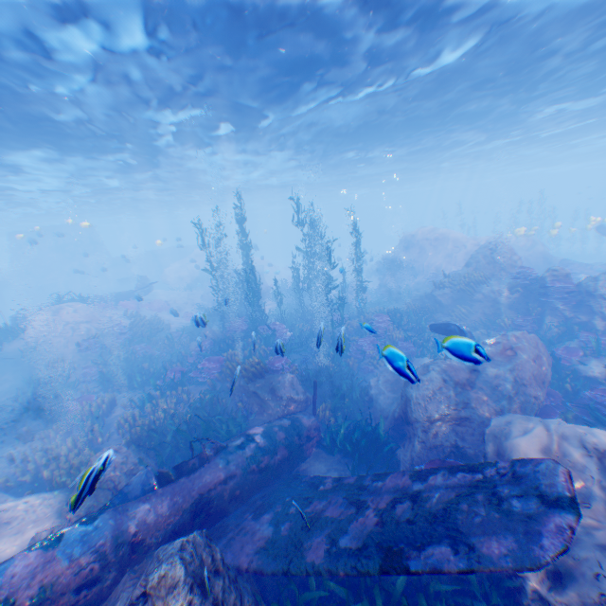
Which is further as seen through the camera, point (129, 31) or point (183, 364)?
point (183, 364)

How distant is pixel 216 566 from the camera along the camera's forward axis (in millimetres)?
4238

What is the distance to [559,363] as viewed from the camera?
38.1 ft

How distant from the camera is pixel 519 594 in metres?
4.72

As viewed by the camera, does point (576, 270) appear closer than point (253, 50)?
No

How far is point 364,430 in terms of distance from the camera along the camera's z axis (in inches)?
336

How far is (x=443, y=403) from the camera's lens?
798cm

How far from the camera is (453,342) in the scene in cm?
357

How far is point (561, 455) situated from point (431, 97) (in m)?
18.0

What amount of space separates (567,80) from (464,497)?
22708 mm

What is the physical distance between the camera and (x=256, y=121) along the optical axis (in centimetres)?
1717

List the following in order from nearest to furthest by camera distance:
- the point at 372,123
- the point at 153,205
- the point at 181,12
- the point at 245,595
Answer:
the point at 245,595 → the point at 181,12 → the point at 372,123 → the point at 153,205

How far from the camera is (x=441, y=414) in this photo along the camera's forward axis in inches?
310

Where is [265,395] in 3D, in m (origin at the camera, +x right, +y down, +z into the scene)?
(-1.34, 3.30, 10.82)

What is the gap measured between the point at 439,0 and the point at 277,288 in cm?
1334

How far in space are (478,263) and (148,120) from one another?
63.6ft

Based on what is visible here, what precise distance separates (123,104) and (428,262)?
2292 cm

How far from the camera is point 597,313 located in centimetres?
1205

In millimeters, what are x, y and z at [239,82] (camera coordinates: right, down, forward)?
(-2706, -9320, 12828)

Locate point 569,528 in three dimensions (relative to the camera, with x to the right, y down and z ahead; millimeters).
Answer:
(2986, 2530, 3395)

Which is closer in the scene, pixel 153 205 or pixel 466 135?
pixel 466 135

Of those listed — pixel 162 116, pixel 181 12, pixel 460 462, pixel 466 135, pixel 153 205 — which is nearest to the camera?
pixel 460 462

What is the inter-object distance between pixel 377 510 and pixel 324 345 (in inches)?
416
